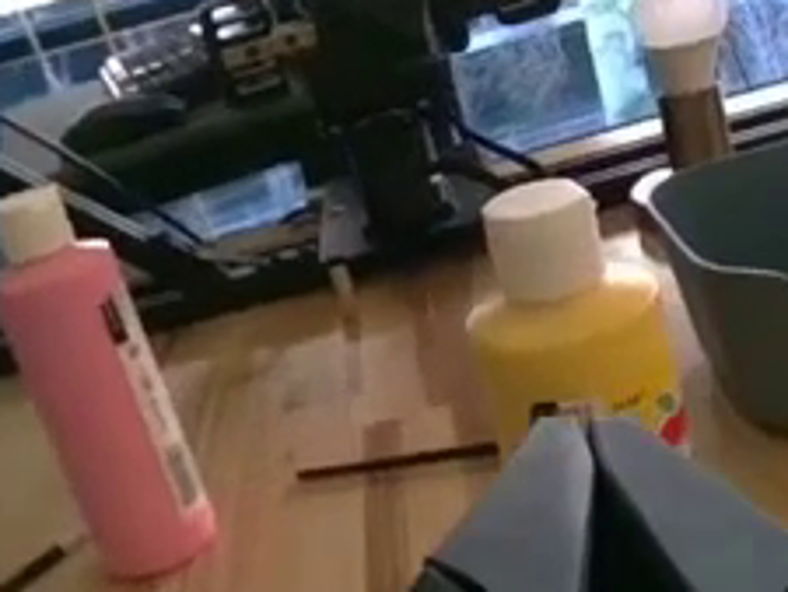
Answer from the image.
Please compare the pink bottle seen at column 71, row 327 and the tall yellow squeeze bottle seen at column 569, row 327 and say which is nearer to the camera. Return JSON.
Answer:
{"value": "tall yellow squeeze bottle"}
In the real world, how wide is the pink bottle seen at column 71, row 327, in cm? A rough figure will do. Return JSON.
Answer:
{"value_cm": 5}
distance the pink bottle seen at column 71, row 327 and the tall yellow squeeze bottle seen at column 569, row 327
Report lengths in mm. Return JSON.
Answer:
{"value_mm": 247}
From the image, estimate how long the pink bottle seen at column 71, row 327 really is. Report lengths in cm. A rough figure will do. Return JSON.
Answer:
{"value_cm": 16}
